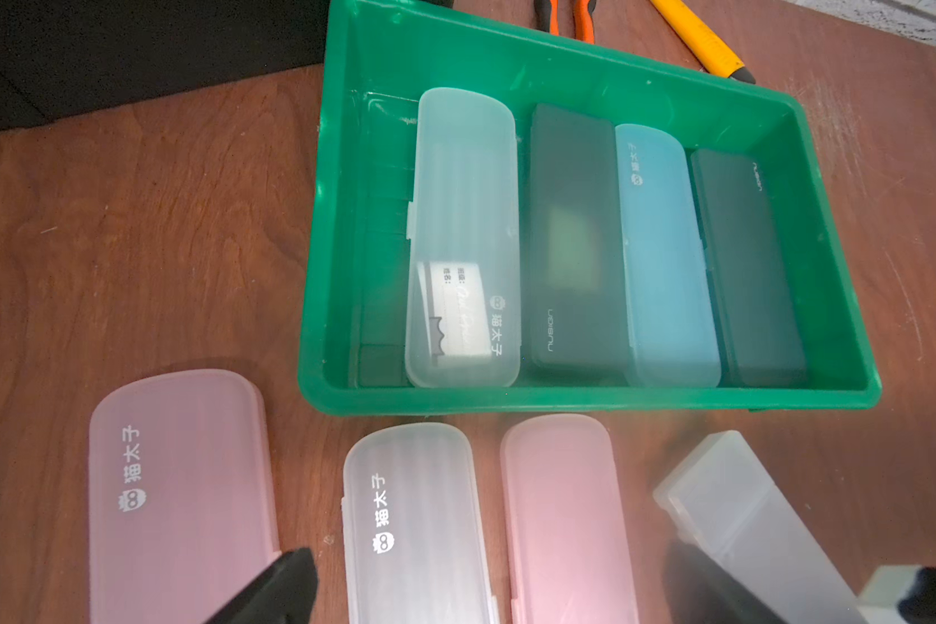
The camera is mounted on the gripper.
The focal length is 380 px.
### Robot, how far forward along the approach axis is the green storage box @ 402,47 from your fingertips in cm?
25.6

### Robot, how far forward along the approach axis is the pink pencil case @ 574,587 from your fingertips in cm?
7.9

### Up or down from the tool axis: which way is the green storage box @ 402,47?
up

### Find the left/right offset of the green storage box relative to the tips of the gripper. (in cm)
left by 6.2

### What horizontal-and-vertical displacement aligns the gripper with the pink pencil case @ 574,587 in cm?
right by 4.9 and down by 13.6

